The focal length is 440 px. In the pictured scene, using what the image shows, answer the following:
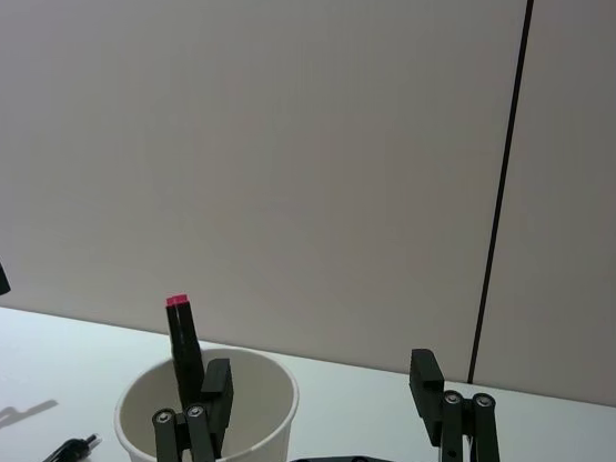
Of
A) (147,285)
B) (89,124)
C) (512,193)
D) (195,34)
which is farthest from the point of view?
(147,285)

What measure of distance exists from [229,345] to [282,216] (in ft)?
0.53

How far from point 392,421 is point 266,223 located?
203 mm

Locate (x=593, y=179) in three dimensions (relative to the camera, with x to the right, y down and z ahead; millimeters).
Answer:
(210, -38, 318)

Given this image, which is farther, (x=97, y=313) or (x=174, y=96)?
(x=97, y=313)

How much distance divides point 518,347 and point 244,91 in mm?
323

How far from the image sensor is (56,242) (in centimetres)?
48.4

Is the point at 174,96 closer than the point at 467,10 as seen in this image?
No

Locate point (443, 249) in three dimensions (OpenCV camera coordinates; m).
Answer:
(0.114, 0.016, 0.367)

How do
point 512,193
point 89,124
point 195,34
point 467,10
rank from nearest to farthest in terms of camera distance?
point 467,10 < point 512,193 < point 195,34 < point 89,124

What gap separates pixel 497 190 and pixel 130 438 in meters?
0.30

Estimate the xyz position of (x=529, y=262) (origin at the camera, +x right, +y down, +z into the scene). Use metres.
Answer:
(0.180, 0.026, 0.351)

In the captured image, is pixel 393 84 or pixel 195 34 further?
pixel 195 34

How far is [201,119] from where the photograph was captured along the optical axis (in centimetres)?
39.0

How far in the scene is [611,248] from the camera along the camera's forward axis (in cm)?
32.9

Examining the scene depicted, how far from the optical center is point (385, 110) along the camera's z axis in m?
0.34

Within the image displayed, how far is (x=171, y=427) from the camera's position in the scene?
0.442 ft

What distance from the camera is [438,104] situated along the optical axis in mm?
332

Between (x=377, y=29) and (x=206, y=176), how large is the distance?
19.4 cm

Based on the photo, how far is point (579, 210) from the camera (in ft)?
1.07

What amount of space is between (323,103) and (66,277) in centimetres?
35.7

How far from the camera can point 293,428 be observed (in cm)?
35.7

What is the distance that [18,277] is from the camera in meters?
0.52
